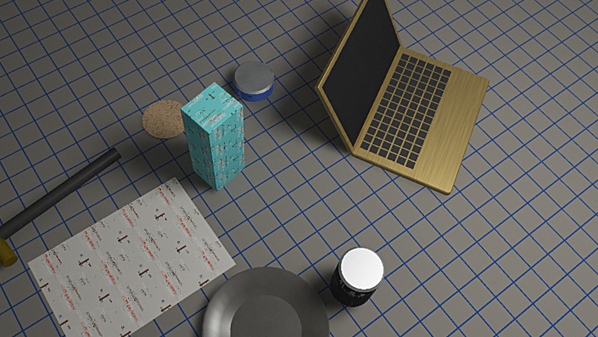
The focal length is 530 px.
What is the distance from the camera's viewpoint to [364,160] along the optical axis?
1048 millimetres

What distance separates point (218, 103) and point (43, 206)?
38.5cm

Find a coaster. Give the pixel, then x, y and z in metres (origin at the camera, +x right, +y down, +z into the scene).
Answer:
(164, 120), at (-0.271, -0.097, 1.056)

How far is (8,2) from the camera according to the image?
1171 mm

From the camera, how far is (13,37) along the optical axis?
1.128m

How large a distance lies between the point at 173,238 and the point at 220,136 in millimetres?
227

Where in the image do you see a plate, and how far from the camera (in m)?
(265, 329), 0.884 m

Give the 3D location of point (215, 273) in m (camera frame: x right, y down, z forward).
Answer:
(-0.148, 0.185, 0.924)

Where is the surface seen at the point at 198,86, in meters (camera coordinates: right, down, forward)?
(-0.212, -0.172, 1.105)

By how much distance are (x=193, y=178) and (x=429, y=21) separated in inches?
25.82

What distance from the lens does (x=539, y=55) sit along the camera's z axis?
47.71 inches

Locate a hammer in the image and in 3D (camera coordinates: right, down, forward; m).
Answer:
(36, 209), at (-0.469, 0.073, 0.928)

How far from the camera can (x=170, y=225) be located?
0.959 meters

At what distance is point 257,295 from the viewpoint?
0.909 m

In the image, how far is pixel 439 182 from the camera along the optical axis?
3.379ft

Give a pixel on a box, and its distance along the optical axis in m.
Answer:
[215, 135], 0.830 m

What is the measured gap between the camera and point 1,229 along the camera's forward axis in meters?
0.904

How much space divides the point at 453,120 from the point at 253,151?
16.29 inches
